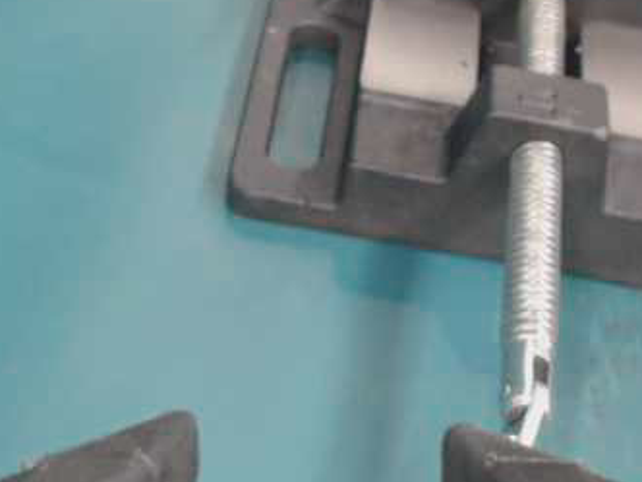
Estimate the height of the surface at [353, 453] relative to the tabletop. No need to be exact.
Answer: approximately 0 millimetres
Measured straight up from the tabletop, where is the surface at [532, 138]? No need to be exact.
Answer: approximately 44 millimetres
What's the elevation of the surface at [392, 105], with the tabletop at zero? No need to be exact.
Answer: approximately 25 millimetres
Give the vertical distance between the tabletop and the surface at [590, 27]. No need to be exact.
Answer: approximately 27 millimetres
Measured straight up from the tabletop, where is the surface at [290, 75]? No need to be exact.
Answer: approximately 0 millimetres
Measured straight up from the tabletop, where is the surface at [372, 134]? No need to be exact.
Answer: approximately 24 millimetres
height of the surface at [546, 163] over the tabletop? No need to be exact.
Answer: approximately 42 millimetres
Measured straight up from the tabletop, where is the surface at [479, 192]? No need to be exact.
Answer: approximately 22 millimetres
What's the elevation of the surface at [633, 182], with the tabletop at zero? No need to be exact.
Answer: approximately 24 millimetres
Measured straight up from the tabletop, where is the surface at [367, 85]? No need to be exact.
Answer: approximately 25 millimetres
